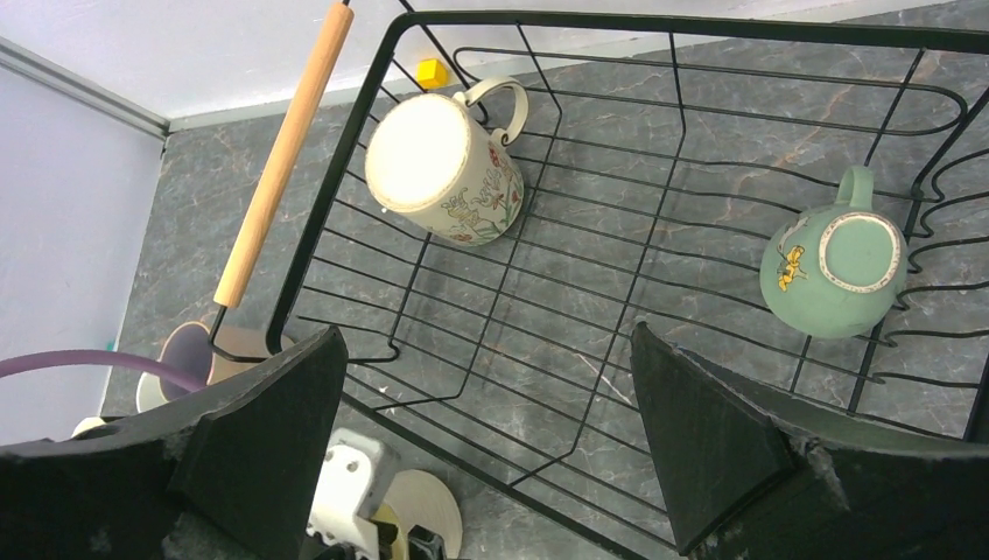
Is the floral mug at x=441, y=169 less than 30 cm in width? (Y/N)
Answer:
Y
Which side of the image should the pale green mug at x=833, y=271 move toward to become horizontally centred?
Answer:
Left
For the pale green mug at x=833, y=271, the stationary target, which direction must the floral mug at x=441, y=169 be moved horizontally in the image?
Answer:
Right
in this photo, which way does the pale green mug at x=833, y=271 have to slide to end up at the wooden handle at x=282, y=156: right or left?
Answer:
Left
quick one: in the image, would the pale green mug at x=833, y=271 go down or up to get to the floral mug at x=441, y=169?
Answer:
Up
